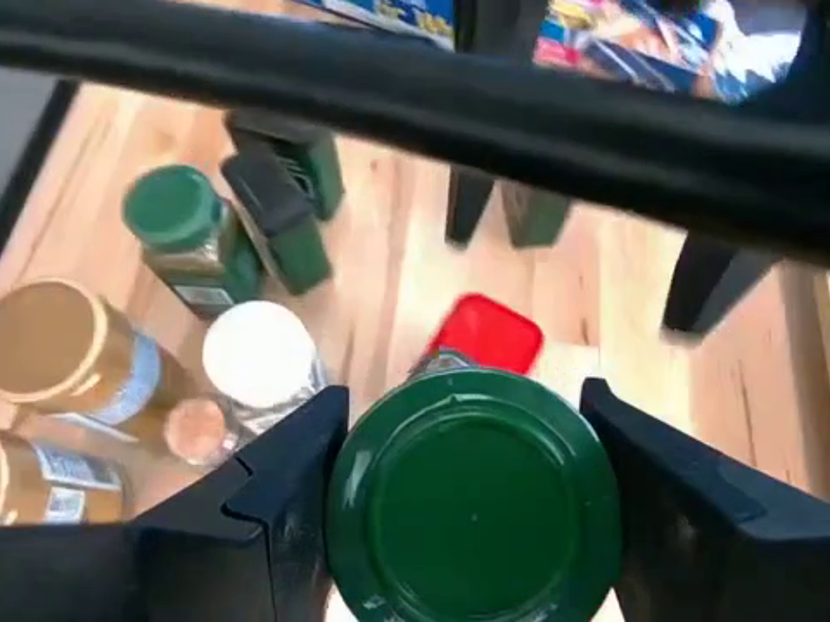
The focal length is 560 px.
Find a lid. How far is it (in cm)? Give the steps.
Location: (472, 524)
Edges: (329, 495), (616, 495)
Apparent size = 616 - 329 = 287 px
Actual size: about 4.1 cm
Depth = focal length * actual size / apparent size = 560 * 4.1 / 287 = 8.0 cm
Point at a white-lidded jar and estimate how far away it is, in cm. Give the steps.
Location: (261, 361)
Edges: (216, 391), (306, 330)
Apparent size = sqrt((306 - 216)^2 + (391 - 330)^2) = 109 px
Actual size: about 4.5 cm
Depth = focal length * actual size / apparent size = 560 * 4.5 / 109 = 23.1 cm
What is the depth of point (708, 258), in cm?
11.9
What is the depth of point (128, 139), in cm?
41.8
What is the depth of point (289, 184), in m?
0.303
